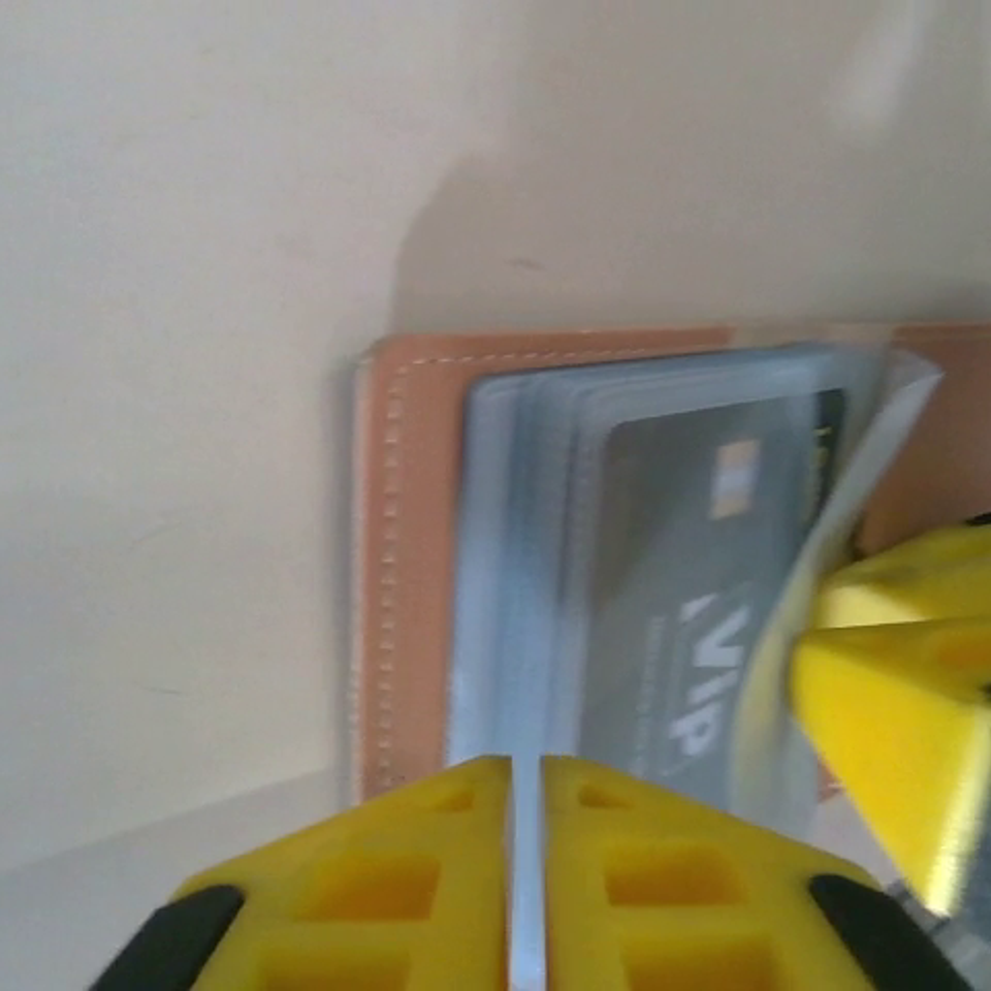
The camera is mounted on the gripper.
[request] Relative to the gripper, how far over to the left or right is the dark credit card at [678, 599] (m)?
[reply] 0.021 metres to the right
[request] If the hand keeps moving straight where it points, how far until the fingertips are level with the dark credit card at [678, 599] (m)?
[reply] 0.026 metres
